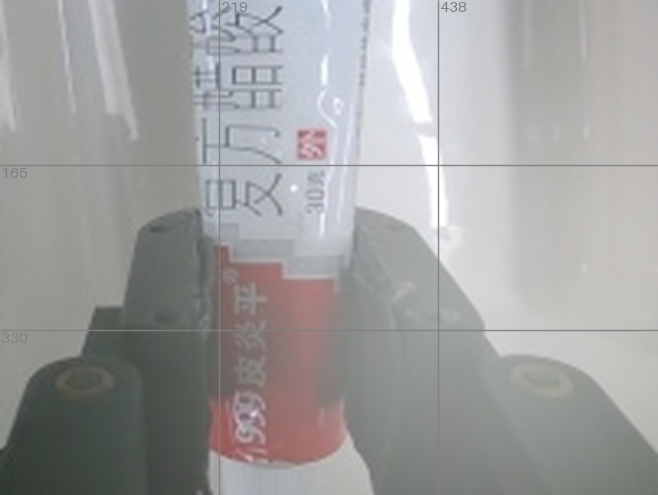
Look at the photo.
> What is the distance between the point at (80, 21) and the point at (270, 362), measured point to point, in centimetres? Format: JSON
{"estimate_cm": 14.6}
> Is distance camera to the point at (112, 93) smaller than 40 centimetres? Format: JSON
{"estimate": true}
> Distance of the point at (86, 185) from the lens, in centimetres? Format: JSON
{"estimate_cm": 20.7}
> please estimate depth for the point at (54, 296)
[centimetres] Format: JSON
{"estimate_cm": 21.2}
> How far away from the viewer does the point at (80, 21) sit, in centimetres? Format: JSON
{"estimate_cm": 19.9}
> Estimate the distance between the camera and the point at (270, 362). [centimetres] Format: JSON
{"estimate_cm": 9.7}
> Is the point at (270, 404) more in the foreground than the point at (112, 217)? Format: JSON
{"estimate": true}
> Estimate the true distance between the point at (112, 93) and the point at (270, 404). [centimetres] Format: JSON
{"estimate_cm": 13.6}
